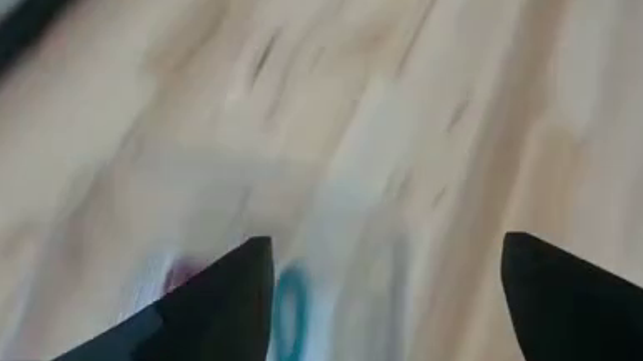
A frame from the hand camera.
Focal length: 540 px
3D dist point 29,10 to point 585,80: 445 mm.
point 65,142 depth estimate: 367 mm.
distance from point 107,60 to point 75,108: 44 mm.
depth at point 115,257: 336 mm.
